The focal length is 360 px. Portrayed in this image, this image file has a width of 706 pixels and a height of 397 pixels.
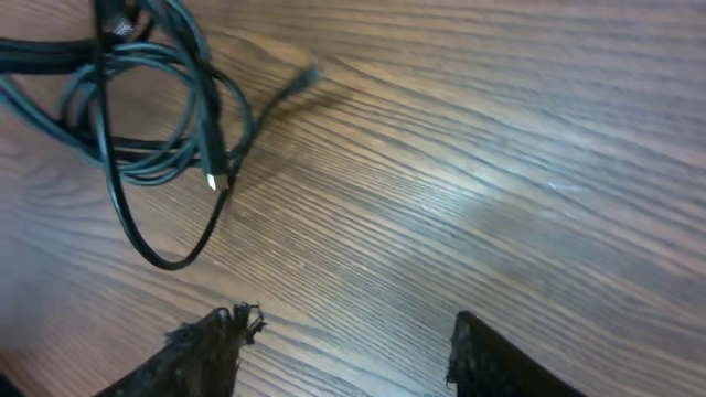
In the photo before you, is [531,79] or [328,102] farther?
[328,102]

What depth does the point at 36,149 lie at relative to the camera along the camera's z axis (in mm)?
339

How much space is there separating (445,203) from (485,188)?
2.3cm

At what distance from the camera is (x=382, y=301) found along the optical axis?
21.0 cm

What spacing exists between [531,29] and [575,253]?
11.8cm

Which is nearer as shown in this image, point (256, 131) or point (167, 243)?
point (256, 131)

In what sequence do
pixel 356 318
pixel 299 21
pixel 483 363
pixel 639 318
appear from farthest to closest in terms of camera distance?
1. pixel 299 21
2. pixel 356 318
3. pixel 639 318
4. pixel 483 363

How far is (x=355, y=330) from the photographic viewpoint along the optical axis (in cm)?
21.5

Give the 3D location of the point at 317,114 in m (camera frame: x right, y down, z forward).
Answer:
(-0.021, -0.053, 0.231)

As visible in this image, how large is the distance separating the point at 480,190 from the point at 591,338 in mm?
88

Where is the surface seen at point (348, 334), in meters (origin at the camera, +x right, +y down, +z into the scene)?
(-0.001, 0.084, 0.217)

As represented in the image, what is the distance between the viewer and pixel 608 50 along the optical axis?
0.573 feet

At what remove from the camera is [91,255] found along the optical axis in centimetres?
30.4

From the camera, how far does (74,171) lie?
0.32 m

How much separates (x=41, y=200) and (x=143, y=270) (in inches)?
5.84

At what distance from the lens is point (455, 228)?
19.7 cm

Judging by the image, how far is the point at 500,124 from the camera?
191mm
